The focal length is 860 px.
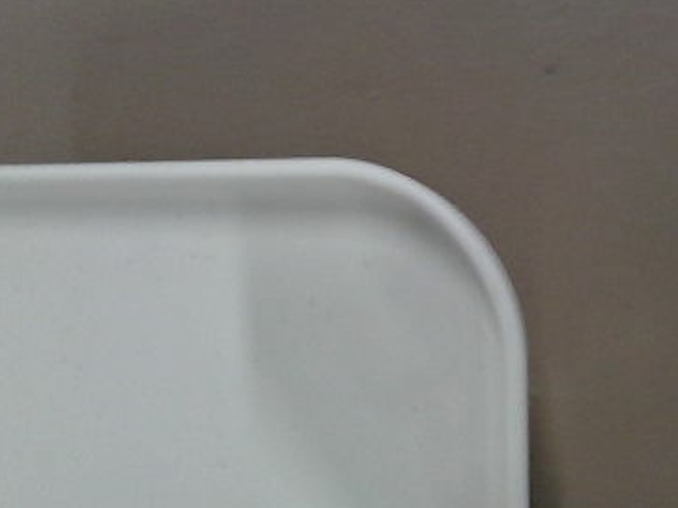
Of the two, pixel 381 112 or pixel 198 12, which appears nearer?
pixel 381 112

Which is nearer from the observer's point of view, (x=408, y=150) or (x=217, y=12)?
(x=408, y=150)

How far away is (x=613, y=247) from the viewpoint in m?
0.24

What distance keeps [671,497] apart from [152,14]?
22.7 centimetres

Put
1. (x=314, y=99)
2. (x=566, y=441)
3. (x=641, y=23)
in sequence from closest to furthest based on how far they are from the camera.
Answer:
(x=641, y=23)
(x=566, y=441)
(x=314, y=99)

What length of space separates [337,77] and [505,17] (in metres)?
0.06

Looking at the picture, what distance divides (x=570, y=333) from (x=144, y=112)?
16.2 cm

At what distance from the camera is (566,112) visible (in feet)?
0.78

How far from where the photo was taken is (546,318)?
0.25 meters

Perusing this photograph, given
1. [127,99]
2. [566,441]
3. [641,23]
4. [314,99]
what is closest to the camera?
[641,23]

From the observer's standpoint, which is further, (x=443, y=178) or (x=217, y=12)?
(x=217, y=12)

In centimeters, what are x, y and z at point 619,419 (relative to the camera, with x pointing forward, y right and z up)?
(24.0, 8.0, -4.8)

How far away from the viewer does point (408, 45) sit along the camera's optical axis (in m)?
0.26

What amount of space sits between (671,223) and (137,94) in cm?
18.4

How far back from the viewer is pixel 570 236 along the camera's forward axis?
0.24 m

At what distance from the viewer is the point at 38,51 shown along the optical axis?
12.85 inches

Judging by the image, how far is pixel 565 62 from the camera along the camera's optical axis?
0.781 ft

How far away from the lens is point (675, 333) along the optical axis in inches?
9.09

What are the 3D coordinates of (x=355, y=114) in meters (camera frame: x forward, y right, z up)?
(0.270, 0.005, 0.043)

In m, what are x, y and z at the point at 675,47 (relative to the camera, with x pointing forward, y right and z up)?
(0.223, 0.090, 0.056)

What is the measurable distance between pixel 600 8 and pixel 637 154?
0.04 m

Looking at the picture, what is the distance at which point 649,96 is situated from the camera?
228mm

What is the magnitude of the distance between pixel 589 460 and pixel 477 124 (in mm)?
104
